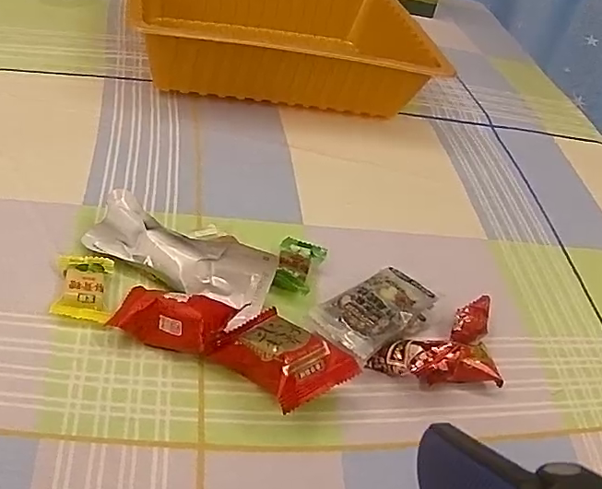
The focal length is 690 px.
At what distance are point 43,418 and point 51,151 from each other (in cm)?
22.5

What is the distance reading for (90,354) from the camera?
1.121 ft

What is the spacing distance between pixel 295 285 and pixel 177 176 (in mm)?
129

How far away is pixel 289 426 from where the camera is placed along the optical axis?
1.115ft

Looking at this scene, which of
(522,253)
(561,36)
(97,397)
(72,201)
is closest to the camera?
(97,397)

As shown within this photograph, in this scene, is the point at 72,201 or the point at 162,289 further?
the point at 72,201

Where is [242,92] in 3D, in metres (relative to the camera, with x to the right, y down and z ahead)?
(-0.046, -0.125, 0.557)

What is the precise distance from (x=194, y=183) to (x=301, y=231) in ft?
0.268

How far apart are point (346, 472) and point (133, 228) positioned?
0.183m

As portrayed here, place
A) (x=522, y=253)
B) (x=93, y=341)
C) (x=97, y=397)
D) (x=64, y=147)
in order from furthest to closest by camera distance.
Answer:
(x=522, y=253)
(x=64, y=147)
(x=93, y=341)
(x=97, y=397)

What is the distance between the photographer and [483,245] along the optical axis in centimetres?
50.4

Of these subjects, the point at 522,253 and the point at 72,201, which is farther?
the point at 522,253

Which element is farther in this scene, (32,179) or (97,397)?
(32,179)

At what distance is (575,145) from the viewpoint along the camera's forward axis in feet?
2.225

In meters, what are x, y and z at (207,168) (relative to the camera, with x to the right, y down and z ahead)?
(-0.066, -0.055, 0.490)

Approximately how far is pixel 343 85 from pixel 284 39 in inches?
6.25

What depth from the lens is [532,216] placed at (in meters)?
0.553

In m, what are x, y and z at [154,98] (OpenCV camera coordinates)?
(-0.118, -0.121, 0.546)

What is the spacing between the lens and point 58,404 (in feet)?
1.028

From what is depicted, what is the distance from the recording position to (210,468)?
310mm

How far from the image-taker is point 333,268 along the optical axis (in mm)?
443

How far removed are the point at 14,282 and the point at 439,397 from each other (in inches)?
9.84

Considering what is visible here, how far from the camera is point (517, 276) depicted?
0.487 meters
